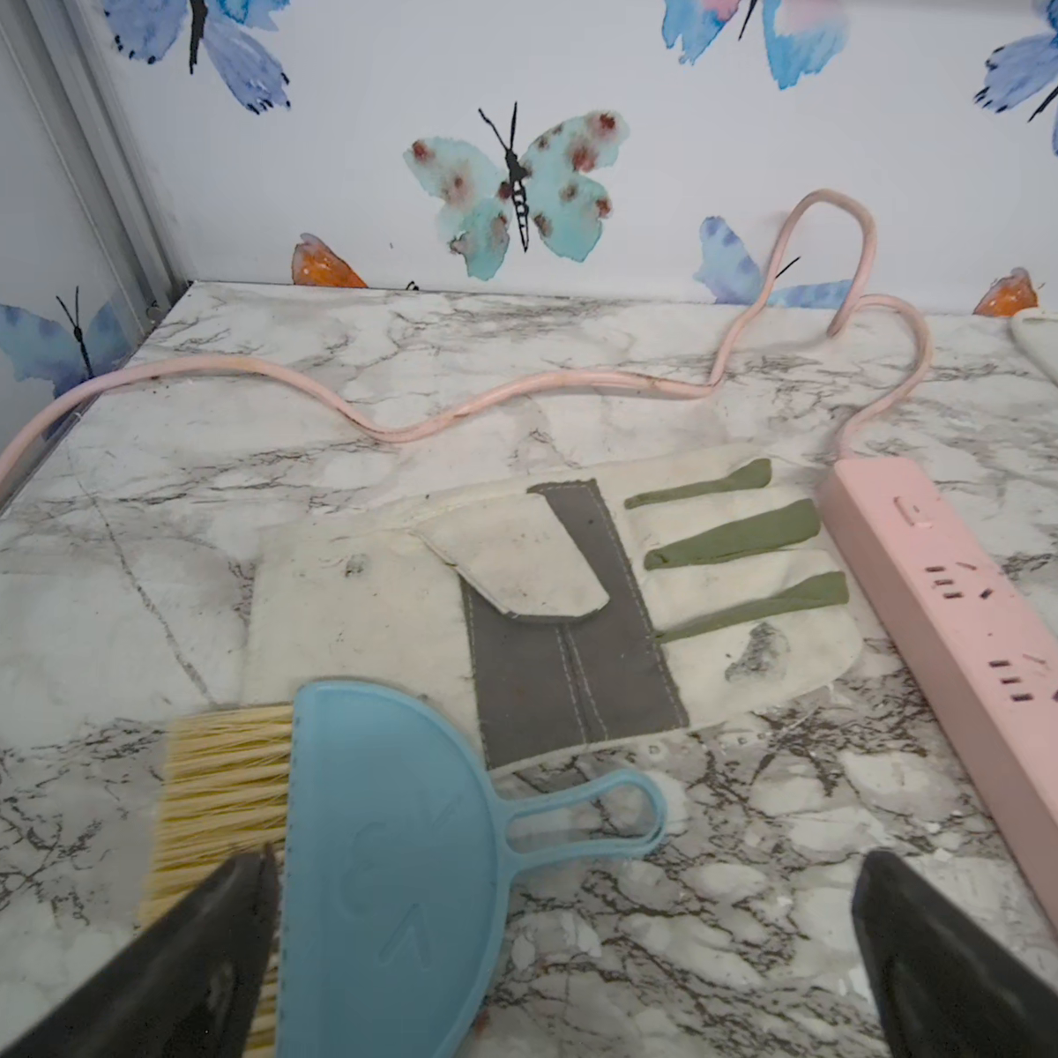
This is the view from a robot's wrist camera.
The glove and the blue dustpan: which is further from the camera?
Answer: The glove.
What does the glove measure lengthwise? (Unit: mm) Write numbers in words.
Answer: Two hundred forty-four millimetres.
Tell me the distance from the viewpoint to the brush. (Unit: mm) Write numbers in words.
Answer: One hundred eighty-five millimetres.
How far is the blue dustpan at (393, 870) from the pink power strip at (1053, 732)? (Unit: mm) Write numbers in words.
Answer: Two hundred sixteen millimetres.
